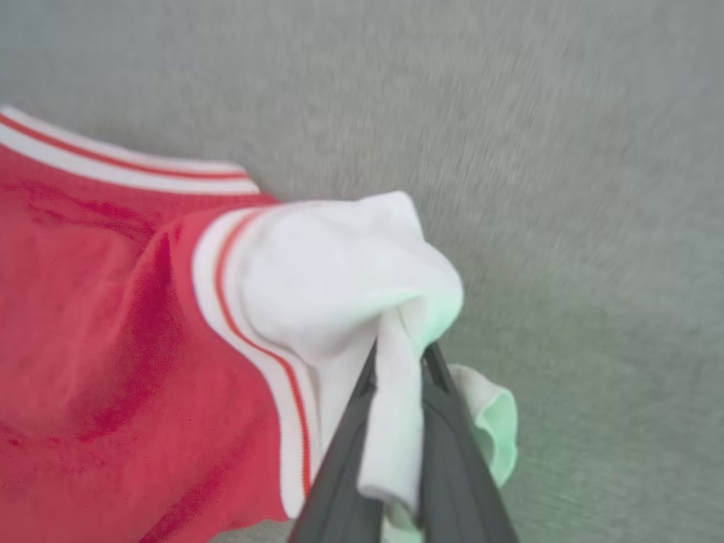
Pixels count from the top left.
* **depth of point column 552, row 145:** 15.1 cm
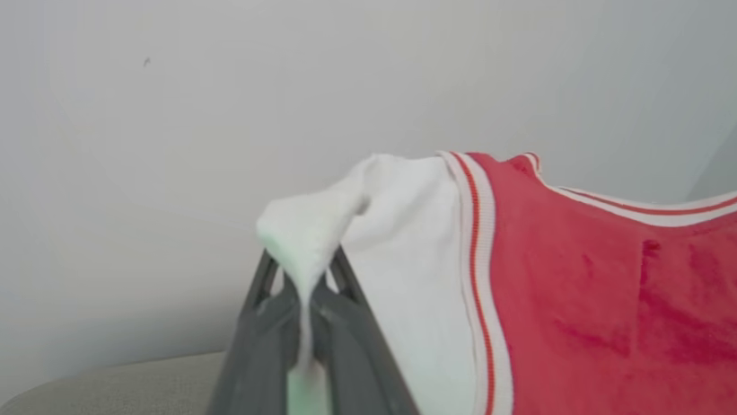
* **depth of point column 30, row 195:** 43.5 cm
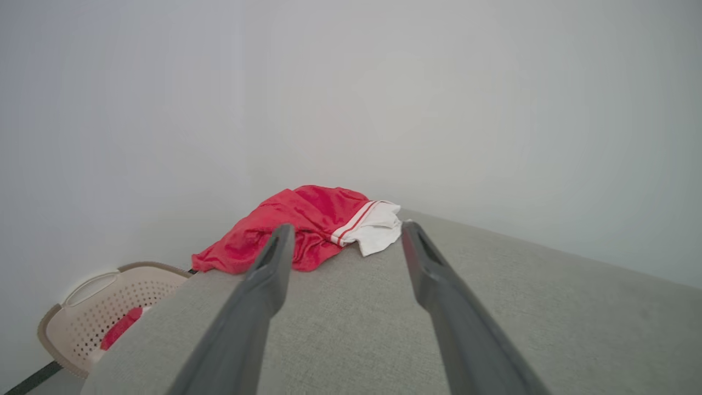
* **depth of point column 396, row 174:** 67.8 cm
